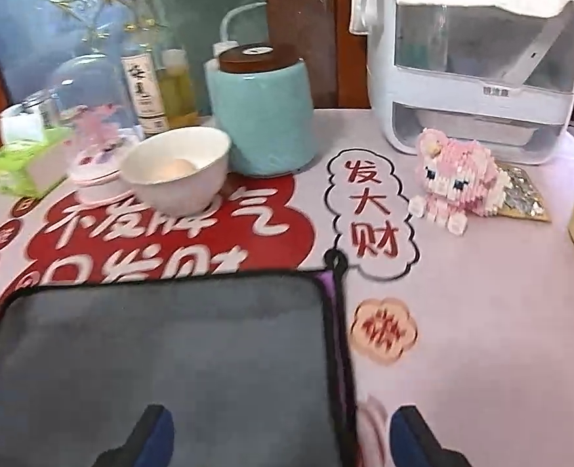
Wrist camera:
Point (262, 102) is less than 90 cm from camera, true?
yes
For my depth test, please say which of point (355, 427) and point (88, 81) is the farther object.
point (88, 81)
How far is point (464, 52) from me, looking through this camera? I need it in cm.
39.0
